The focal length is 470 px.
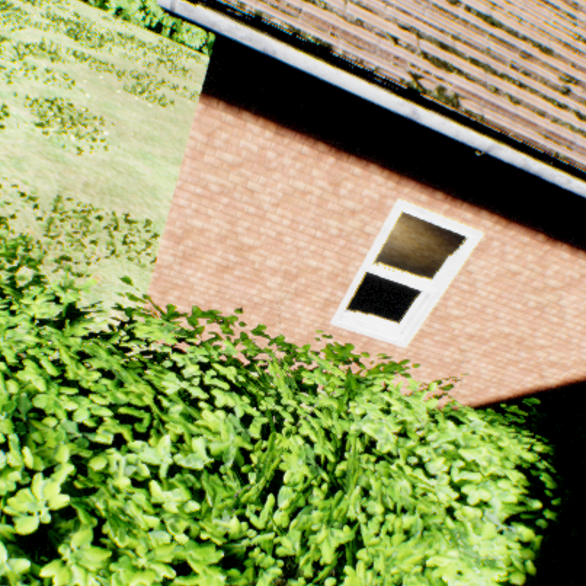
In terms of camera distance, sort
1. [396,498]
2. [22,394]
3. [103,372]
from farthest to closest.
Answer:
[103,372], [396,498], [22,394]

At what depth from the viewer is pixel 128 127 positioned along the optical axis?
12046 millimetres

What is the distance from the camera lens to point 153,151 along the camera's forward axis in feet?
36.8

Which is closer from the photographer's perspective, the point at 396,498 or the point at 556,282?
the point at 396,498

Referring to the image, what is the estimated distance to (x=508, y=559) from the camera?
187 centimetres

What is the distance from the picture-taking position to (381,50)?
4.09 meters

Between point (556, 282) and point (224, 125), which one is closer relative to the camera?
point (224, 125)

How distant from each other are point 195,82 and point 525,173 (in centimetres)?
1915

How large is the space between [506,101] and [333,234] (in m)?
1.91

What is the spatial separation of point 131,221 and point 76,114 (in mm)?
5249

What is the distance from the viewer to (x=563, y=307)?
5.62m

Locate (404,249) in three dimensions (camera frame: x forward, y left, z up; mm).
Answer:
(12626, -2935, 1081)

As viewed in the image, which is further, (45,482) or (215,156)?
(215,156)

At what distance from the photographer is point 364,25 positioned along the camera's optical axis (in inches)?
162

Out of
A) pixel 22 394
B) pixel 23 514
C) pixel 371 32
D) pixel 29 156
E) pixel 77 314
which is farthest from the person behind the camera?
pixel 29 156

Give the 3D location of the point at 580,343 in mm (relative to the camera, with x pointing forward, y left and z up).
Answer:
(5913, -3578, -667)

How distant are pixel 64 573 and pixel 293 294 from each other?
4.14m

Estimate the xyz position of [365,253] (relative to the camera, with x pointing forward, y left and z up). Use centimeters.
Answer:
(508, -77, 39)

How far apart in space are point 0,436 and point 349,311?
7.16 metres

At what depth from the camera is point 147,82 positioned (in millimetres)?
17191

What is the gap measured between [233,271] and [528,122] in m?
3.10

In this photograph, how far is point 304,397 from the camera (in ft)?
7.67

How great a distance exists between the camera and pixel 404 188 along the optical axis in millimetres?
4763
